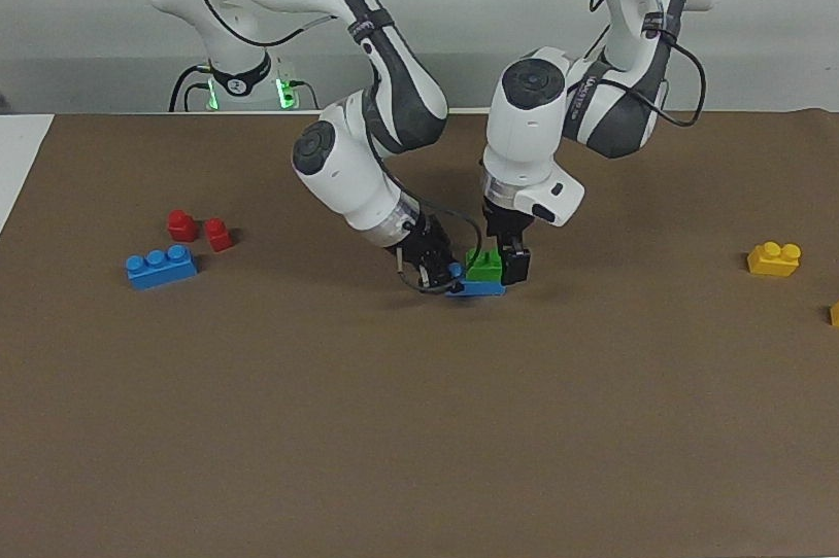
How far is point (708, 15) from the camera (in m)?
1.850
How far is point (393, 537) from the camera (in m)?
0.798
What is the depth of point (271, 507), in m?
0.820
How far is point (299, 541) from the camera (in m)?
0.795
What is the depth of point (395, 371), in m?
0.928
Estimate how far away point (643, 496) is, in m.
0.833
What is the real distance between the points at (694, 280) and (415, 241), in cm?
47.4
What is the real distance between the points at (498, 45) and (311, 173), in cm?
130.3
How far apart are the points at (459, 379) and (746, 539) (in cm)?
41.8
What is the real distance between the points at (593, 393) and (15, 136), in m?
1.126
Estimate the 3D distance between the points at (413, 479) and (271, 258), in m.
0.425
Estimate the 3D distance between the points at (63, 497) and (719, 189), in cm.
112.2
